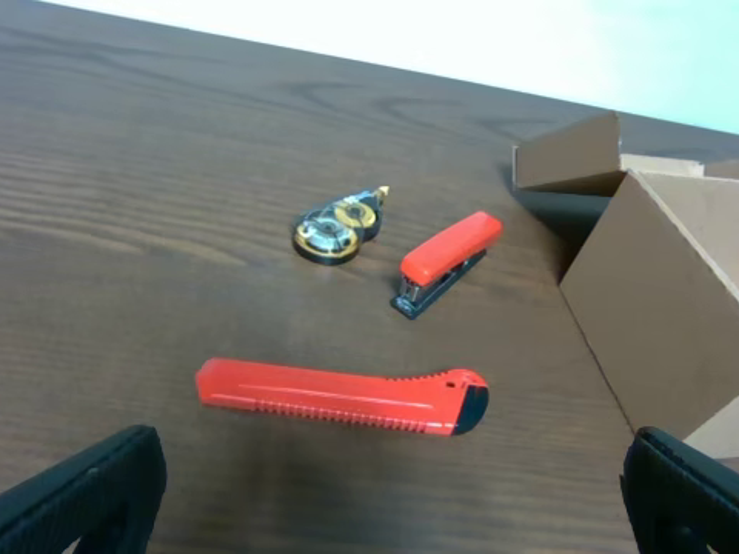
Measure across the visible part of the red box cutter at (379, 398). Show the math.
Actual size ≈ 14.4 cm
Opposite edges: (198, 390), (487, 404)
Apparent size = √((487 - 198)² + (404 - 390)²) = 289 px
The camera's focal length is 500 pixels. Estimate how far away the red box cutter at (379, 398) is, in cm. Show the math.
Distance = focal length · actual size / apparent size = 500 · 14.4 / 289 = 24.9 cm
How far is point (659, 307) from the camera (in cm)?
26.5
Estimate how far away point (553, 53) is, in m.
0.58
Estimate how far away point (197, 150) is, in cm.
38.9
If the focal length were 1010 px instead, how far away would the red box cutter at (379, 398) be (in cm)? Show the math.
Distance = focal length · actual size / apparent size = 1010 · 14.4 / 289 = 50.3 cm
